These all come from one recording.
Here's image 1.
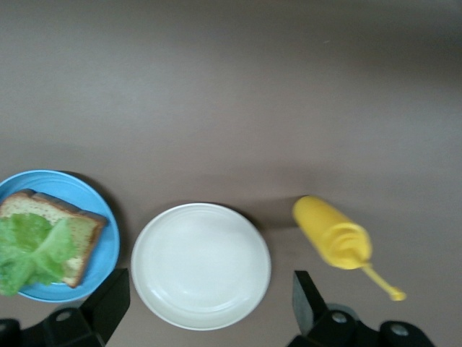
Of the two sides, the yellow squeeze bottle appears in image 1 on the right.
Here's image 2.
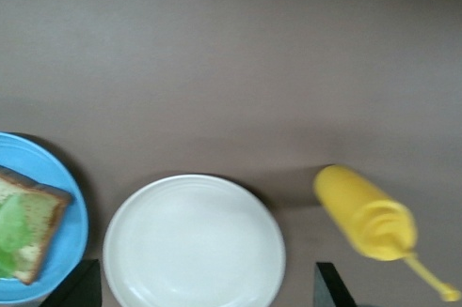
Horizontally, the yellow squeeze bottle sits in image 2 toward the right.
